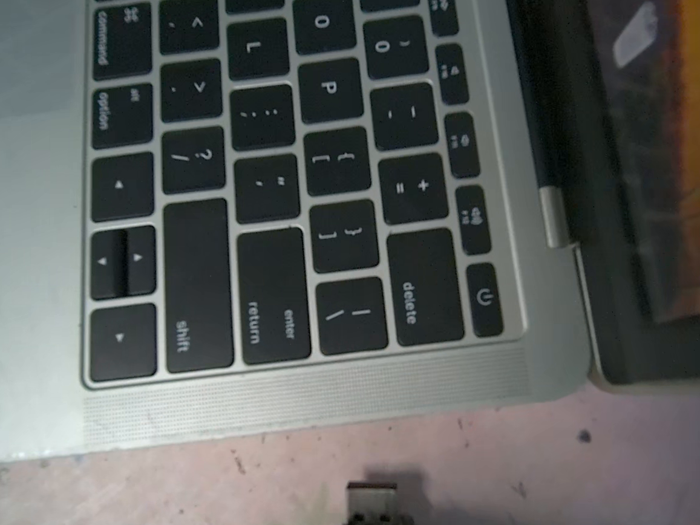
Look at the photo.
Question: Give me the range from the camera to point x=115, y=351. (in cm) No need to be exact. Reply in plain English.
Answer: Along the camera's viewing axis, point x=115, y=351 is 10 cm out.

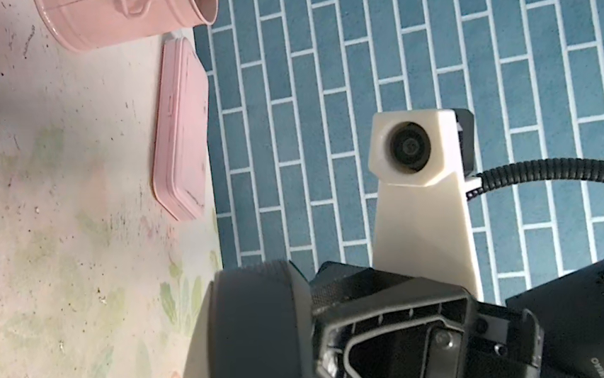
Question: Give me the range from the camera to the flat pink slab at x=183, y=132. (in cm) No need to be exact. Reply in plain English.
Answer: Along the camera's viewing axis, the flat pink slab at x=183, y=132 is 50 cm out.

